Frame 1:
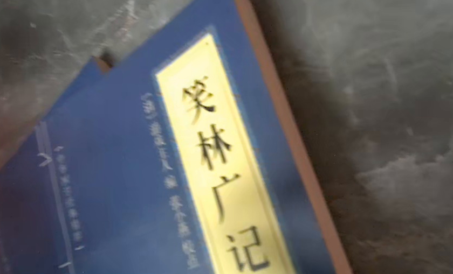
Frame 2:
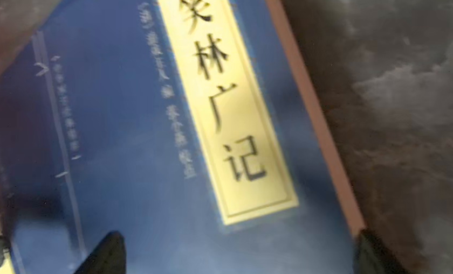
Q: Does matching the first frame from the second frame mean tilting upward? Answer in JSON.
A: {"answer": "yes"}
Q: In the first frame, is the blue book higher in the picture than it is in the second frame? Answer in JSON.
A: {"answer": "no"}
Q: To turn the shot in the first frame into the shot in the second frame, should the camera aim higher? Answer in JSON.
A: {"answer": "no"}
